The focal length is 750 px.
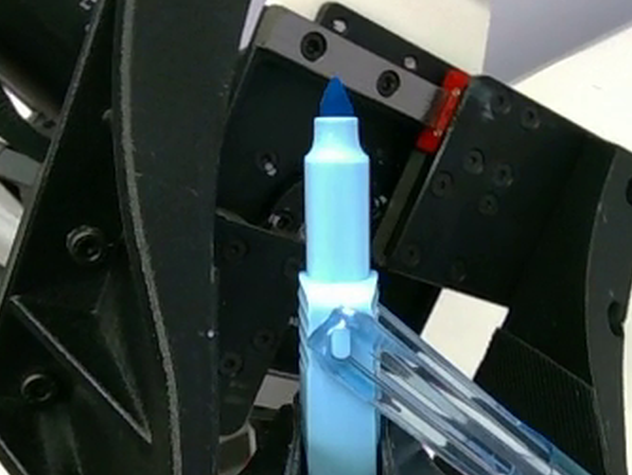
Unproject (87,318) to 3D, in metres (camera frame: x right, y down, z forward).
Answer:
(-0.042, 0.015, 0.139)

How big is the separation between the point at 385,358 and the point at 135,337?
0.041 m

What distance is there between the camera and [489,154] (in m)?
0.176

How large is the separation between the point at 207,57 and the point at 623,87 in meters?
0.583

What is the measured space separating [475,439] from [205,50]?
0.078 m

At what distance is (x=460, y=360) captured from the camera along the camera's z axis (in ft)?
1.792

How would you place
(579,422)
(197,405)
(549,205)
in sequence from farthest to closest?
(549,205) > (579,422) > (197,405)

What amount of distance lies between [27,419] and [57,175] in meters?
0.046

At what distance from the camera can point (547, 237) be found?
185 mm

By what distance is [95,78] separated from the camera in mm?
128

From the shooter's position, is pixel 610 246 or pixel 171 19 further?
pixel 610 246

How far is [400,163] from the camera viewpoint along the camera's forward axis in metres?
0.182

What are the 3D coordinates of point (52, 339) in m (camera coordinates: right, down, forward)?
(-0.046, 0.018, 0.132)

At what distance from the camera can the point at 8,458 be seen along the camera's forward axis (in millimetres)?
131

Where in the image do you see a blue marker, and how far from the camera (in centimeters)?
(339, 318), 11.3 centimeters

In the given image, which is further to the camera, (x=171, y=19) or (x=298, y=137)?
(x=298, y=137)

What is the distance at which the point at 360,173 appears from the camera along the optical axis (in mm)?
112

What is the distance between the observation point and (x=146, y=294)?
111 millimetres
